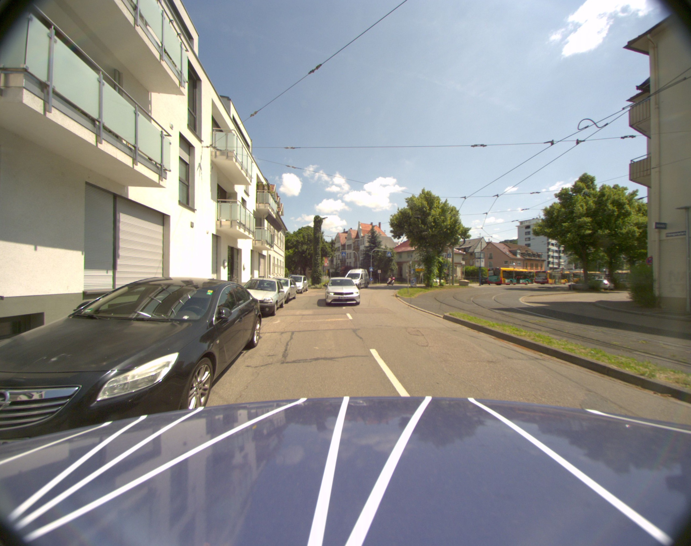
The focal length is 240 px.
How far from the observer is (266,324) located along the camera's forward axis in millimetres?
8405

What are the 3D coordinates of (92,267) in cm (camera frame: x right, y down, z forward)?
(-580, -20, 552)

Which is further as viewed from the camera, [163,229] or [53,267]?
[163,229]

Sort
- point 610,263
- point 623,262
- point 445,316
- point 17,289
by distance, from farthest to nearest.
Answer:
point 623,262, point 610,263, point 445,316, point 17,289

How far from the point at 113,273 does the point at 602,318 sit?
17743 millimetres

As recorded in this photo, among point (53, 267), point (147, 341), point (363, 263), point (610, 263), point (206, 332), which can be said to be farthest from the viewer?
point (363, 263)

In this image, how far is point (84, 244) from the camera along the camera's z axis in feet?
17.6

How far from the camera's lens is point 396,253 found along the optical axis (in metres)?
58.2

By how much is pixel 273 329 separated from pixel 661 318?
15821 mm

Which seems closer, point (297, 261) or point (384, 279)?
point (297, 261)

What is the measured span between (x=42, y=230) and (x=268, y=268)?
18.4 m

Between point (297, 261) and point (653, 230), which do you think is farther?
point (297, 261)

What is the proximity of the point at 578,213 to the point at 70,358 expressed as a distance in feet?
129

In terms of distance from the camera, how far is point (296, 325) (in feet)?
27.0

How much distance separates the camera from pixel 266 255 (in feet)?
73.4

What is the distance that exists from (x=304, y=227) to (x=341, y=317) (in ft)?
223

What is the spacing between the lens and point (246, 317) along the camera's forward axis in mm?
4662

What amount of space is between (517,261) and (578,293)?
177 feet

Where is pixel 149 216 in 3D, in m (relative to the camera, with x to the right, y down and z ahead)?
(-6.01, -1.80, 7.39)

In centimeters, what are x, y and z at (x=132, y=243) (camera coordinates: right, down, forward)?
(-594, -89, 671)

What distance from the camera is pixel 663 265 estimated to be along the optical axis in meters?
11.4

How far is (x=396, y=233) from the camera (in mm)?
30228

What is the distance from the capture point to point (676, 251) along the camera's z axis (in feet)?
36.2
